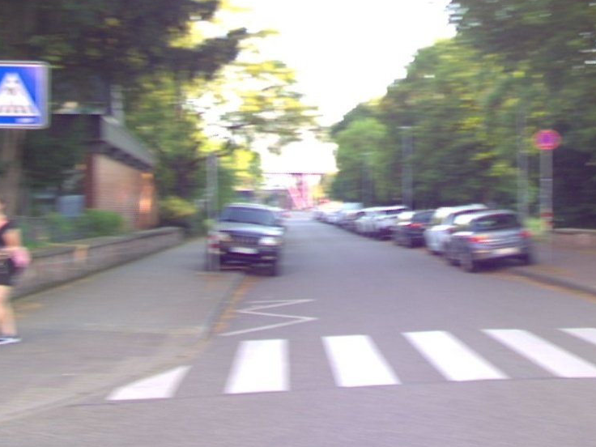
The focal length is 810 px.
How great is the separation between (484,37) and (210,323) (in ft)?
50.8

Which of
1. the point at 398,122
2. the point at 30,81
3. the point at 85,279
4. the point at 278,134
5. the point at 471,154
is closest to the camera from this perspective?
the point at 30,81

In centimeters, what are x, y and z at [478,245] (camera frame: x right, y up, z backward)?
(449, -53, -1974)

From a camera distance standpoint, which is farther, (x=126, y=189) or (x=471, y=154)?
(x=471, y=154)

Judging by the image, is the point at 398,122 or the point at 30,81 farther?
the point at 398,122

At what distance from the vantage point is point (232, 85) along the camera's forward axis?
39023 mm

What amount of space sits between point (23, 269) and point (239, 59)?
44.1 ft

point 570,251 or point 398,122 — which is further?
point 398,122

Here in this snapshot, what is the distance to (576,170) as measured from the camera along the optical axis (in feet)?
95.5

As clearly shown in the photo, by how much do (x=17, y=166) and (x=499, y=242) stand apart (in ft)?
37.6

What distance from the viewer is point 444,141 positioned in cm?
4713

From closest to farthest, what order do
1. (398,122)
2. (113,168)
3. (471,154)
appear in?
(113,168)
(471,154)
(398,122)

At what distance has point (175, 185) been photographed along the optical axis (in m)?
48.7

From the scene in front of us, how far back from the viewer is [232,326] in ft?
37.5

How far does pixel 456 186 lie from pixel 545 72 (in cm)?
2711

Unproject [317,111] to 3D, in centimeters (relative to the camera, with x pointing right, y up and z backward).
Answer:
(103, 546, -4024)

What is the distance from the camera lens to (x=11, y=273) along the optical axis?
896 cm

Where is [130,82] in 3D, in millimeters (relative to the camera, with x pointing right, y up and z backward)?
(-4167, 3464, -20531)

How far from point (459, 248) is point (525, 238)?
166 cm

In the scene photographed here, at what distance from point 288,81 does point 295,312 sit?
100 feet

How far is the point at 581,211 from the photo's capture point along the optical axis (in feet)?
94.8

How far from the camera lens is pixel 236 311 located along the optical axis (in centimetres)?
1327

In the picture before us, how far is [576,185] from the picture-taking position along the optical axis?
2966cm
